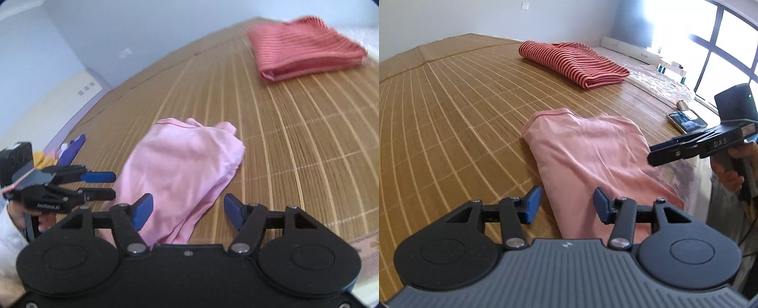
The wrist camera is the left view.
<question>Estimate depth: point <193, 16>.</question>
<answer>about 1287 mm</answer>
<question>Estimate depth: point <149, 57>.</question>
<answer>about 1670 mm</answer>
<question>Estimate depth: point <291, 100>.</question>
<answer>about 196 mm</answer>
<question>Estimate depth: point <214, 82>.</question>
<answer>about 359 mm</answer>
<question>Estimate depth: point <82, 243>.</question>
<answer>about 51 mm</answer>
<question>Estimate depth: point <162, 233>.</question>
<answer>about 157 mm</answer>
